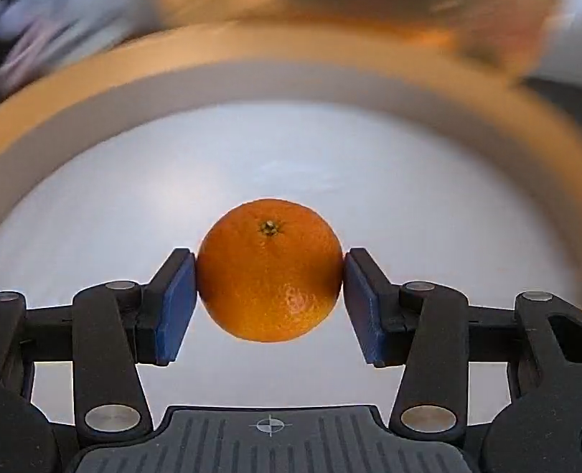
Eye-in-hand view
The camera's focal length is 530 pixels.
The camera sees the point at <282, 392> at a depth of 24.6 cm.
The range from the camera to the point at <121, 241> is 31.3 cm.
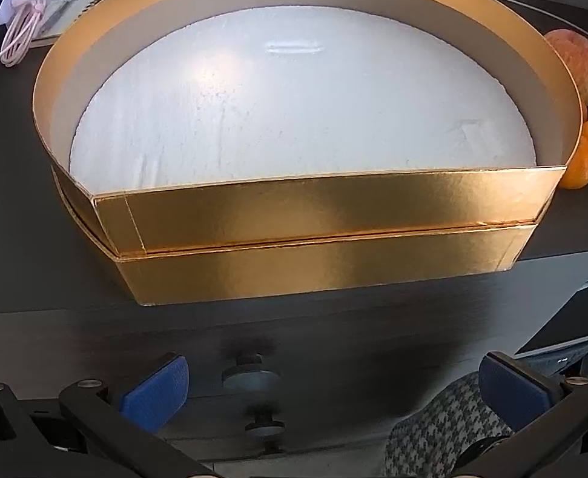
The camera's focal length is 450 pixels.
The camera sees the point at <8, 180> at a depth of 30.8 cm.
The range from the camera to the point at <205, 215> is 19.5 cm.
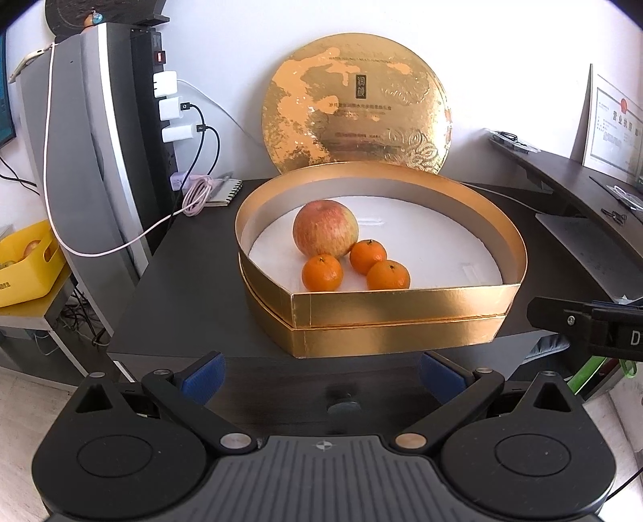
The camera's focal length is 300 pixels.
The camera sees the point at <235, 77> at a depth of 49.2 cm.
The range from the camera to the point at <310, 341> is 28.1 cm.
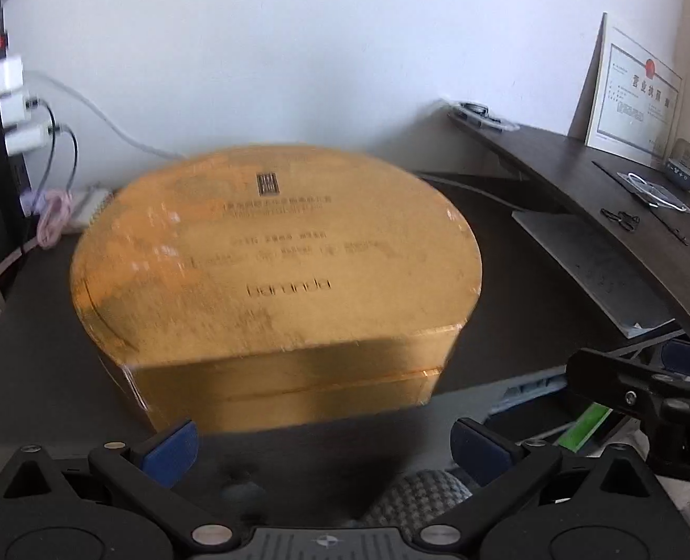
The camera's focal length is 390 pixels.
The camera sees the point at <346, 287> at a depth of 28.8 cm.
The range from the camera to the point at <127, 53> is 45.5 cm.
